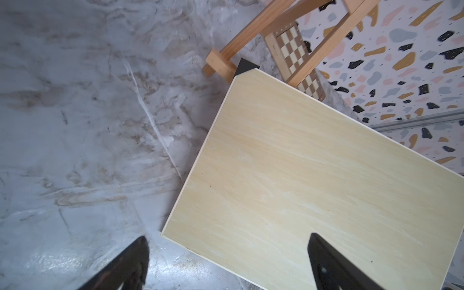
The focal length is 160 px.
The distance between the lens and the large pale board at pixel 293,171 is 25cm.
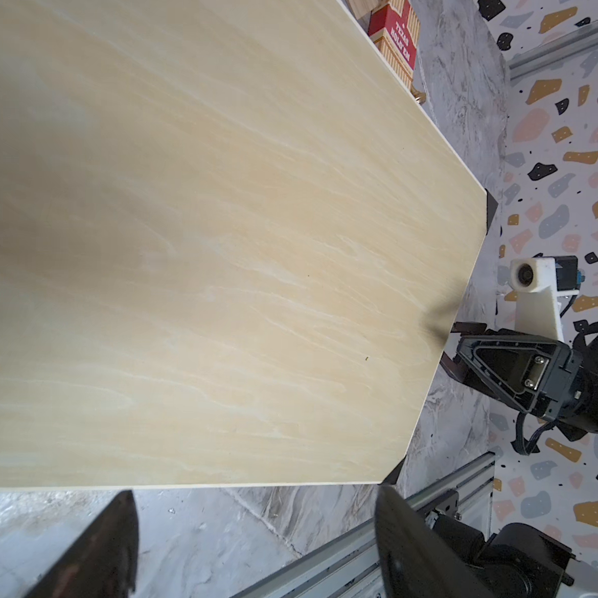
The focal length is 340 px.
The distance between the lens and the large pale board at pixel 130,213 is 14cm.
